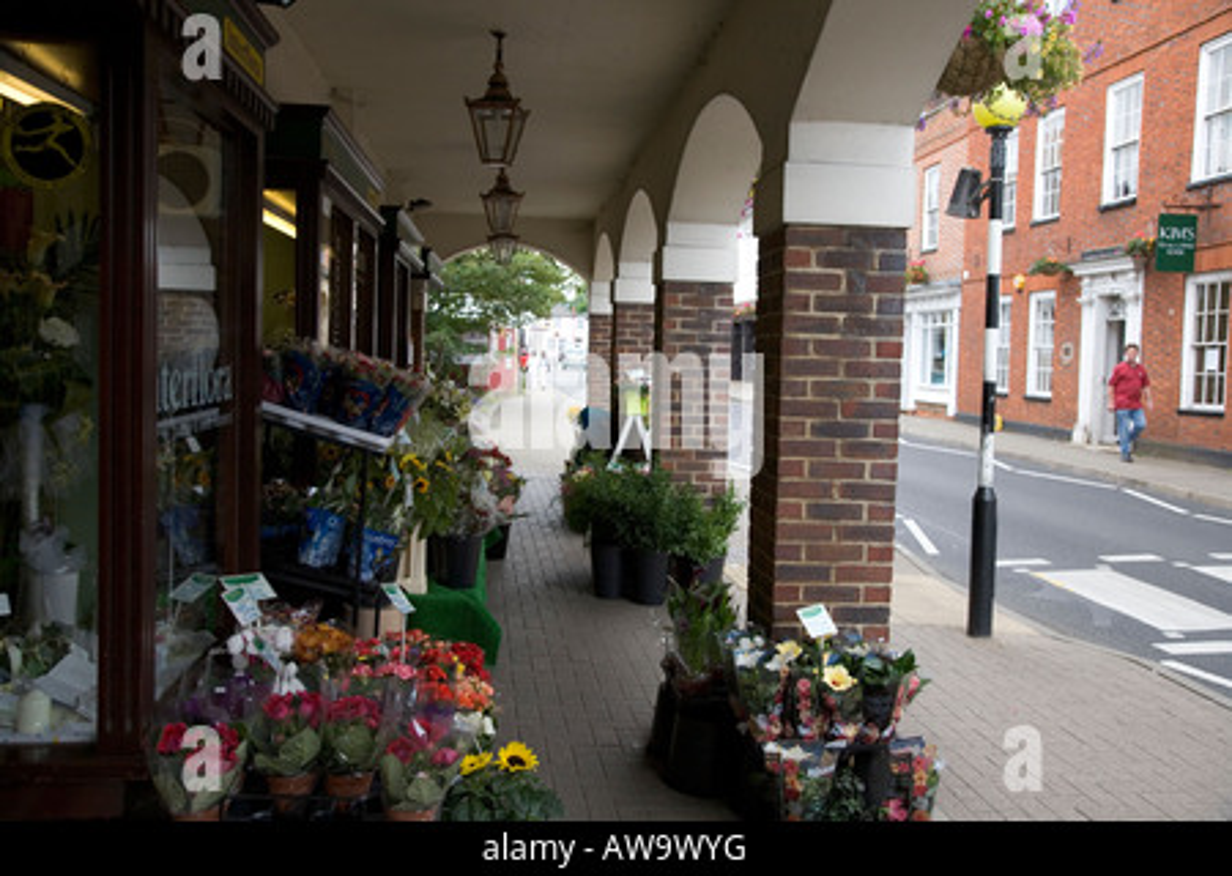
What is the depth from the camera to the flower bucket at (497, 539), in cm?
793.8
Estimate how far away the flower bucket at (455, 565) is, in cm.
519.1
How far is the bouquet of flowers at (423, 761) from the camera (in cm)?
254.5
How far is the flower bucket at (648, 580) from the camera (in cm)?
691.0
